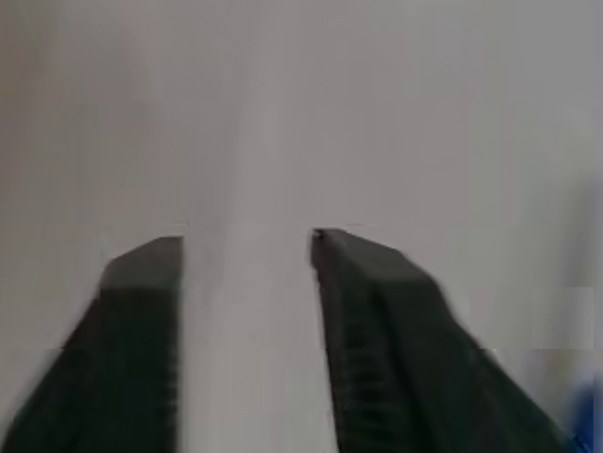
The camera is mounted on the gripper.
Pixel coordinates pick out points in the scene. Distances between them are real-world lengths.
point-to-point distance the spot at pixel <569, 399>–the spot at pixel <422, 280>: 4.8 inches
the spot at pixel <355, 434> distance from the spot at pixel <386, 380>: 0.5 inches
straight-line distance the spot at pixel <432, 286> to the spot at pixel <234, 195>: 4.3 inches
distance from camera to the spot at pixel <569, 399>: 7.3 inches
